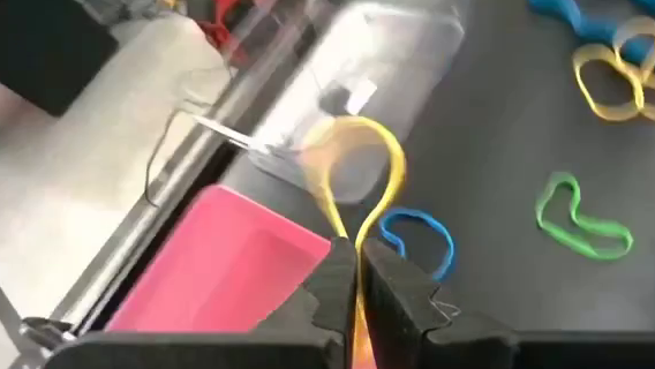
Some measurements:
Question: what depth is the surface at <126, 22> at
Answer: 97.7 in

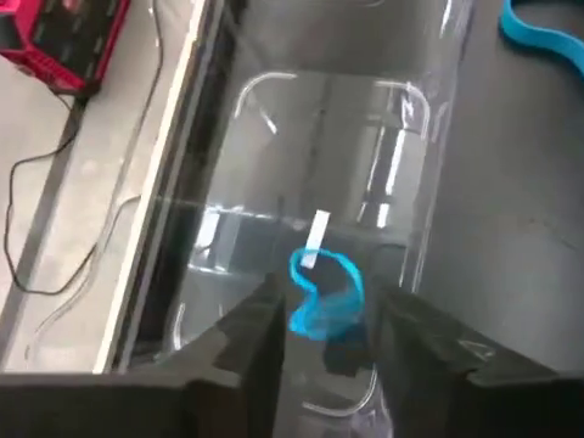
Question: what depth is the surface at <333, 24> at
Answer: 11.9 in

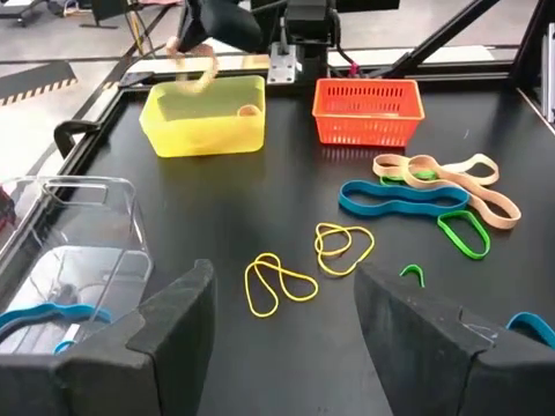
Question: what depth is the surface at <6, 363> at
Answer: 1.3 in

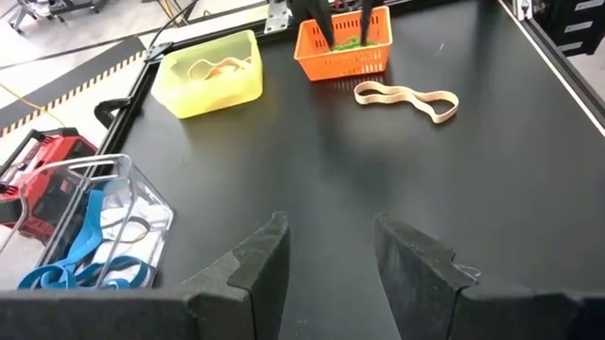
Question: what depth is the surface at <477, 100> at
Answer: 16.6 in

